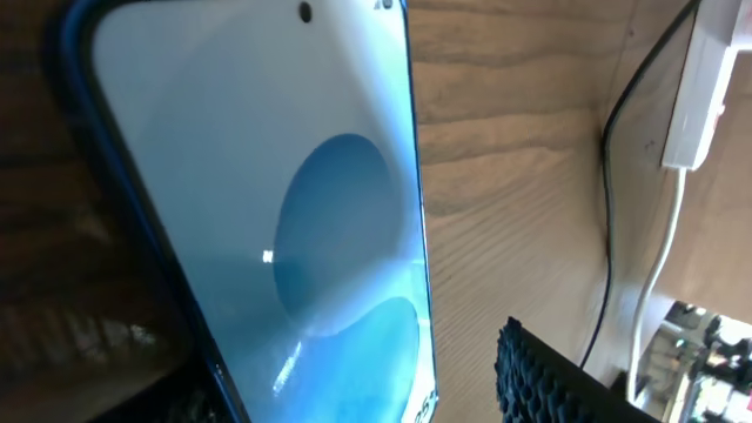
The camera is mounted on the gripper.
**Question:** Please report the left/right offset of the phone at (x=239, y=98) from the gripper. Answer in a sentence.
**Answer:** For the fingers to line up with the phone at (x=239, y=98), the hand should shift 0.025 m left.

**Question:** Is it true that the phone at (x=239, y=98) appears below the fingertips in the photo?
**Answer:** No.

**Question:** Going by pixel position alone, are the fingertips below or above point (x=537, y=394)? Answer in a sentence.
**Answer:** In the photo, the fingertips are above point (x=537, y=394).

